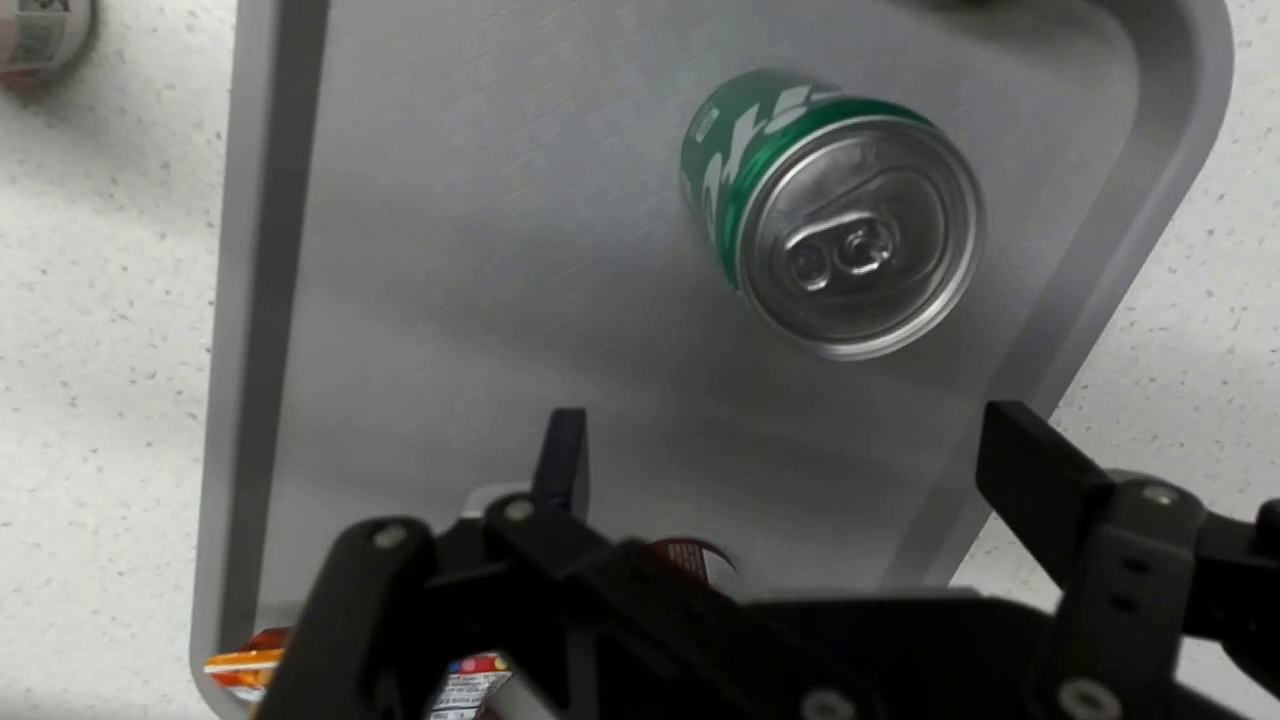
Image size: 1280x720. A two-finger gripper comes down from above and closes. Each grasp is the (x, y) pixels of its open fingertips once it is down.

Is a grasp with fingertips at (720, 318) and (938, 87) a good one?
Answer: Yes

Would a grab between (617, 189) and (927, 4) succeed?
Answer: No

